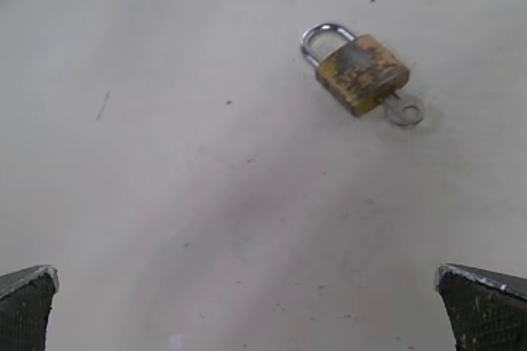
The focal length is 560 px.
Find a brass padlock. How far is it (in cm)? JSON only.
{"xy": [361, 74], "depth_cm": 17.6}
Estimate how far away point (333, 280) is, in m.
0.154
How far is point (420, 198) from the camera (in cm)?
15.8
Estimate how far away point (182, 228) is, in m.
0.177
